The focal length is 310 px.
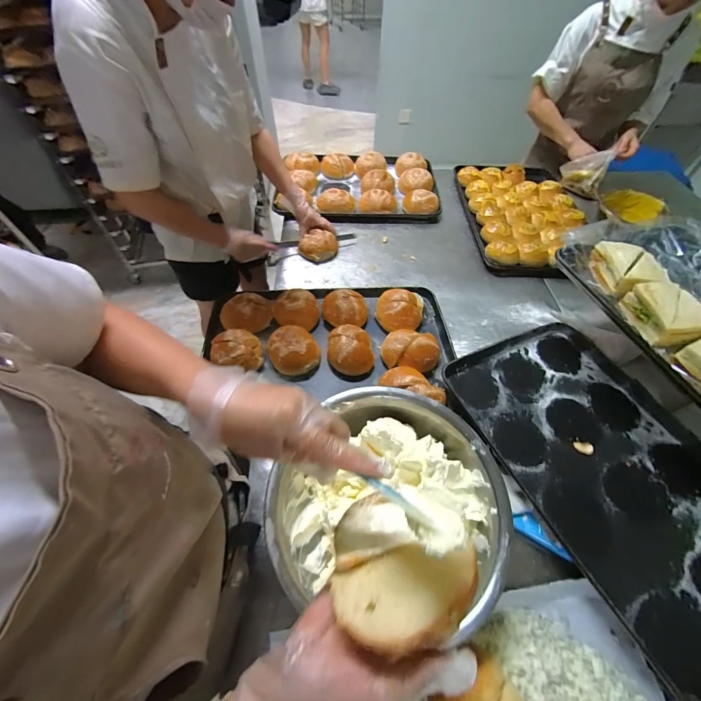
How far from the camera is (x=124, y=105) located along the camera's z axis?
589 mm

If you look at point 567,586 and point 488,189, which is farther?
point 488,189

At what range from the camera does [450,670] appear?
210 mm

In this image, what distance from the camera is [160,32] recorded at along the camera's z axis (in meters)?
0.617

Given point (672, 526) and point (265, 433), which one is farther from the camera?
point (672, 526)

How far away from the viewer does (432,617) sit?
0.216 m

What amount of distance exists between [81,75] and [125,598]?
0.802 meters

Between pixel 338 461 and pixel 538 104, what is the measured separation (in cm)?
160.5

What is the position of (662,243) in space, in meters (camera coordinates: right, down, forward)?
(0.764, -0.261, 0.762)

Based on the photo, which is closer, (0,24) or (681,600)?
(681,600)

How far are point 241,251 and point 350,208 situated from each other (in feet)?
1.371

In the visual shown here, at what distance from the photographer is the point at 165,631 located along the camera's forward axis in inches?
9.70

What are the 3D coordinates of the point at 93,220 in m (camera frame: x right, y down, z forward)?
(-1.438, -0.728, 1.738)

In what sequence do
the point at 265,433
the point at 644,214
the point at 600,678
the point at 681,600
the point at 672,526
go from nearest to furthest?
1. the point at 265,433
2. the point at 600,678
3. the point at 681,600
4. the point at 672,526
5. the point at 644,214

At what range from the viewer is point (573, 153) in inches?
50.36

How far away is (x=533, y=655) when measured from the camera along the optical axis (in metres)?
0.456

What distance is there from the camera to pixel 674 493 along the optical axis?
22.99 inches

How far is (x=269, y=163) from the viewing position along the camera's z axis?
3.033ft

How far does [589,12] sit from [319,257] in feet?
4.120

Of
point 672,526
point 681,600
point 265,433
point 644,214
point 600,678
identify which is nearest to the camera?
point 265,433

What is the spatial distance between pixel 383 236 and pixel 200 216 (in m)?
0.560

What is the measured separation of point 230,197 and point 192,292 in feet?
1.389

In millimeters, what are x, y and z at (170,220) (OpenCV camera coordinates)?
(-453, -326, 782)
